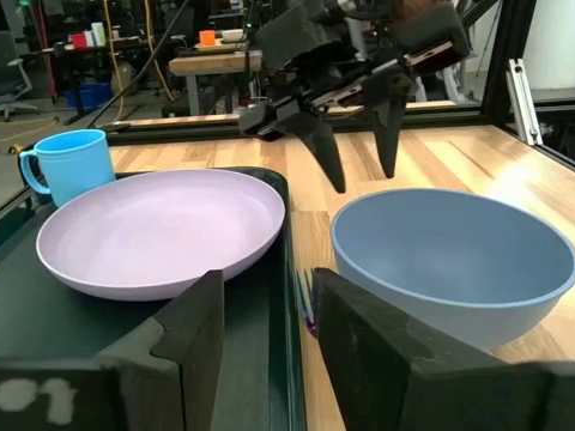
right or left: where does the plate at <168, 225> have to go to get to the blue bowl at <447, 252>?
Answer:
Right
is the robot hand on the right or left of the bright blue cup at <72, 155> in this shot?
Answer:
Right
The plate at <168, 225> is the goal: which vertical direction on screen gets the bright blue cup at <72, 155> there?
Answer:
Down
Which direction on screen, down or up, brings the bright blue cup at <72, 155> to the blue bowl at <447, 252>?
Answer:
Down
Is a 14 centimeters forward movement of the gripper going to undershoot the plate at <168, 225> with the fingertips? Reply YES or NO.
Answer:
YES
